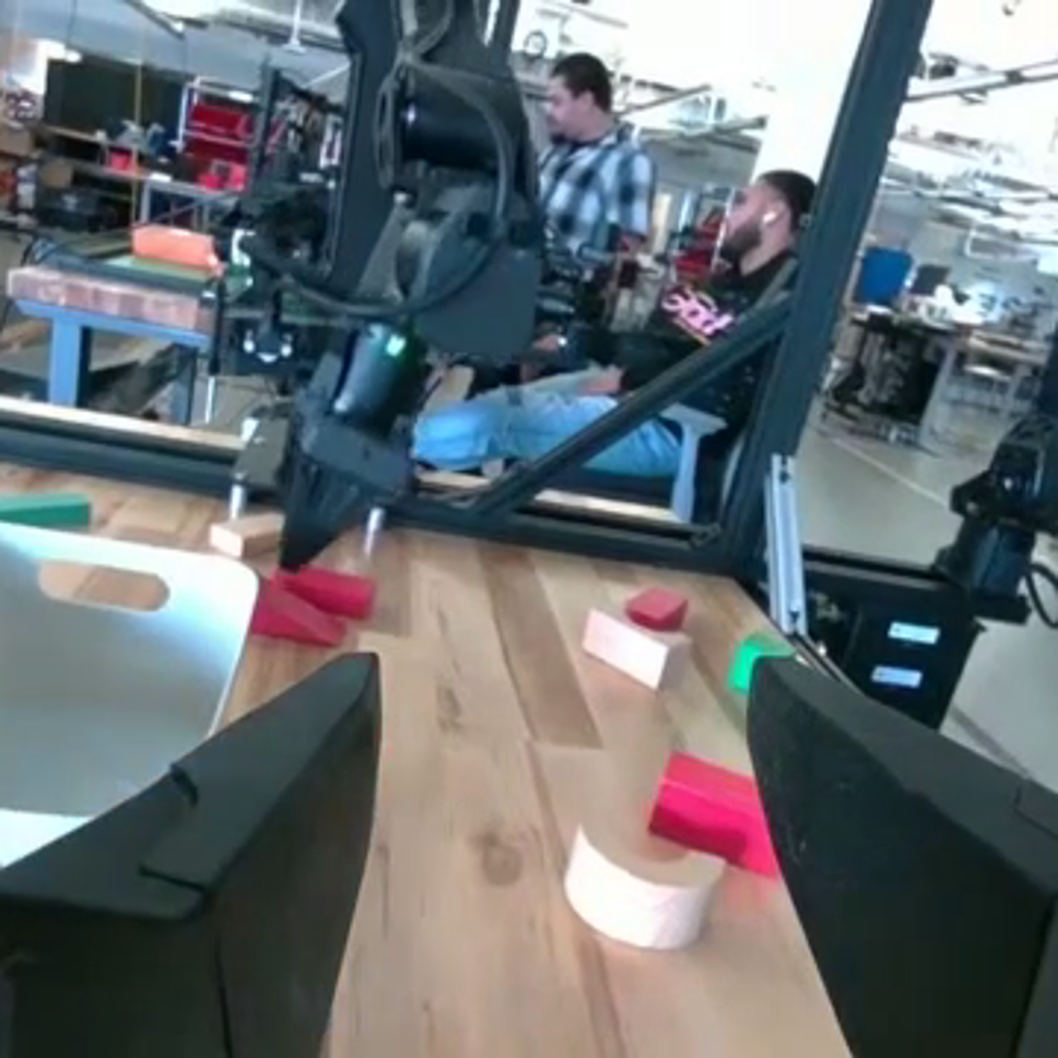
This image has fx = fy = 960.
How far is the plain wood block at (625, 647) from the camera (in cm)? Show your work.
True span: about 6.5 cm
Opposite edges: (582, 635), (678, 663)
Span in the image = sqrt((678 - 582)^2 + (663 - 635)^2) = 100 px
Depth = focal length * true span / span in the image = 960 * 6.5 / 100 = 62.4 cm
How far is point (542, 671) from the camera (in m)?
0.578
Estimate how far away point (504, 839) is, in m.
0.416
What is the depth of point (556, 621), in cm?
65.7
